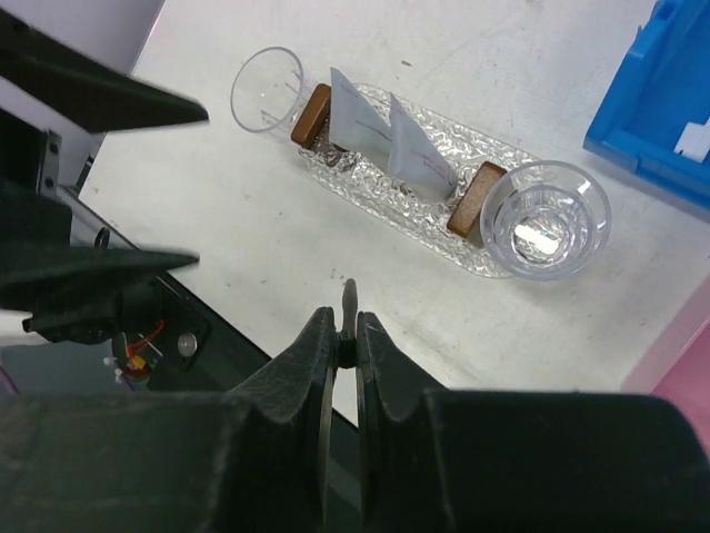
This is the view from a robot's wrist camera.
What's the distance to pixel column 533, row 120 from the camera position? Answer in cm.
Depth: 39.5 cm.
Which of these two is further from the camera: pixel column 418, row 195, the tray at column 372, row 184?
the tray at column 372, row 184
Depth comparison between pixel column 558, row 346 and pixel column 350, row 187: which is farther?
That would be pixel column 350, row 187.
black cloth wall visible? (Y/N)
N
